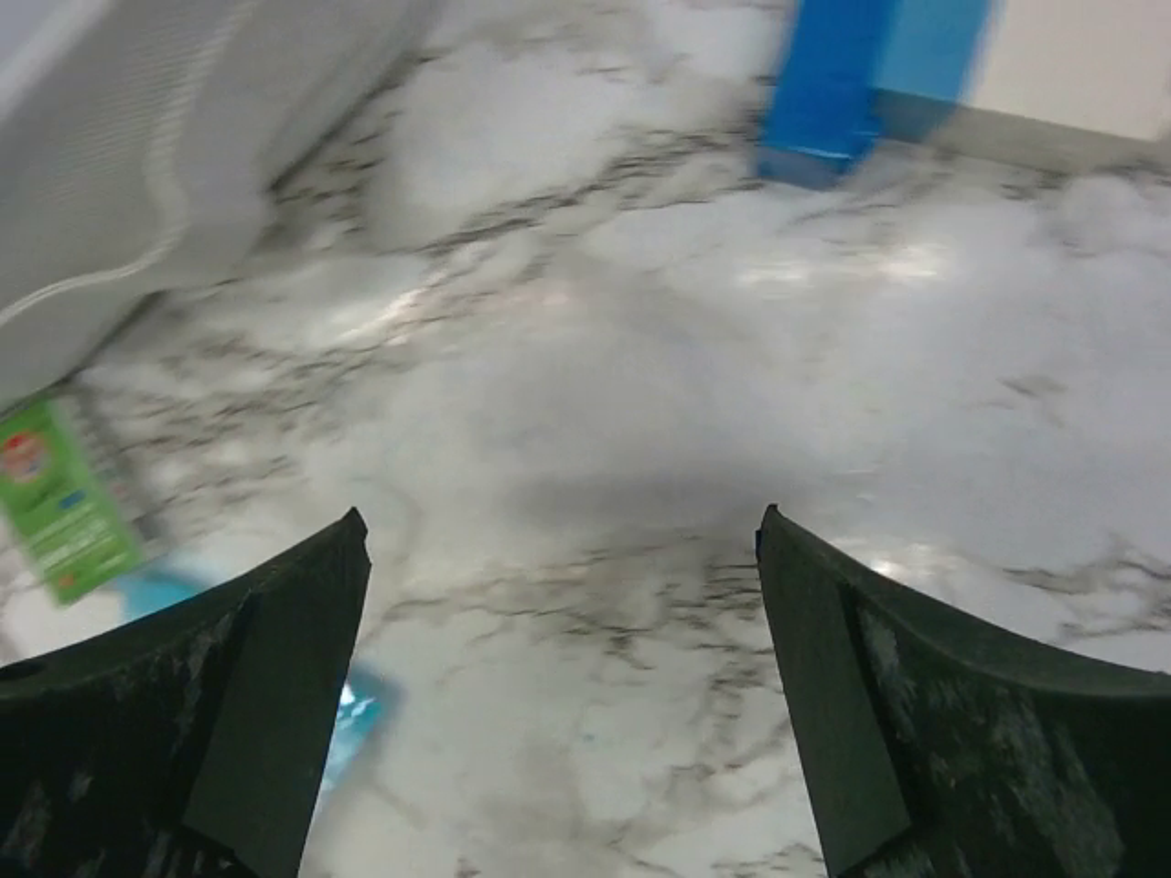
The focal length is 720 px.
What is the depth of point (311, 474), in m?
0.218
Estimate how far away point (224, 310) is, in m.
0.214
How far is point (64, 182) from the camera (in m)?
0.147
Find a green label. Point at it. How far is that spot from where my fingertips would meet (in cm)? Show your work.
Where the fingertips would meet: at (561, 538), depth ≈ 14.9 cm
Green label: at (63, 513), depth ≈ 21.5 cm
Forward = object depth - fingertip depth = 21.5 - 14.9 = 6.6 cm
Right of the fingertips ≈ -15.3 cm
Down from the fingertips ≈ 0.2 cm
Distance = sqrt(forward^2 + right^2 + down^2) = sqrt(6.6^2 + (-15.3)^2 + 0.2^2) = 16.7 cm
